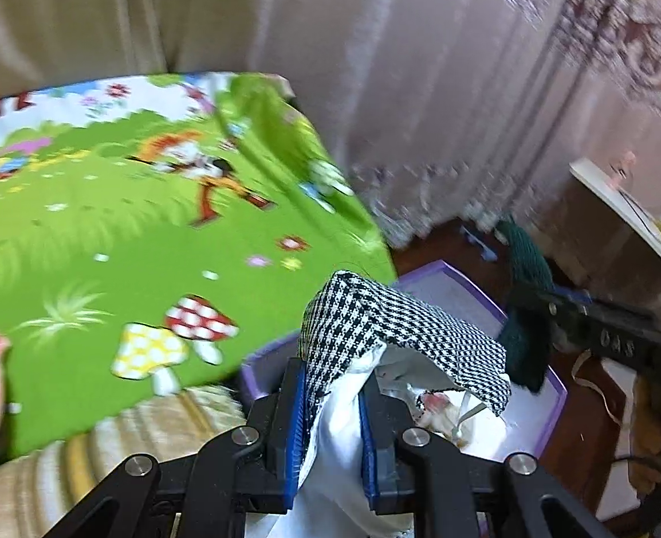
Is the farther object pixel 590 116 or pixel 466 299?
pixel 590 116

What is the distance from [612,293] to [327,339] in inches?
78.63

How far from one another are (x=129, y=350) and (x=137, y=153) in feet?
1.14

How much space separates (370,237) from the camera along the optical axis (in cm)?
44.8

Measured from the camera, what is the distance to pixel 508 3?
700mm

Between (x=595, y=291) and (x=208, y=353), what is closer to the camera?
(x=208, y=353)

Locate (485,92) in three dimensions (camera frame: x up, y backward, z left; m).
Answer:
(0.569, -0.960, -0.500)

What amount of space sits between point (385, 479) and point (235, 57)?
2.537 feet

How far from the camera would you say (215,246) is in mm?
365

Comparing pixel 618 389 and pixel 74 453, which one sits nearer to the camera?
pixel 74 453

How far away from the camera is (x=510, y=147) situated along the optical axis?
4.762ft

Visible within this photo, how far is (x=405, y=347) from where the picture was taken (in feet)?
0.39

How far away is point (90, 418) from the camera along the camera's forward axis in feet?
0.66

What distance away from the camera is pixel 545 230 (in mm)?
1651

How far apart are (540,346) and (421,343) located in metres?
0.14

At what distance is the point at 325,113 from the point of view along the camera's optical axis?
78.0 centimetres

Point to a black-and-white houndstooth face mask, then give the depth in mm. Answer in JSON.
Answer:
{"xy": [389, 331], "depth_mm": 114}

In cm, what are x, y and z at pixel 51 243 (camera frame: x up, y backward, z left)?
(2.9, -29.6, 30.4)
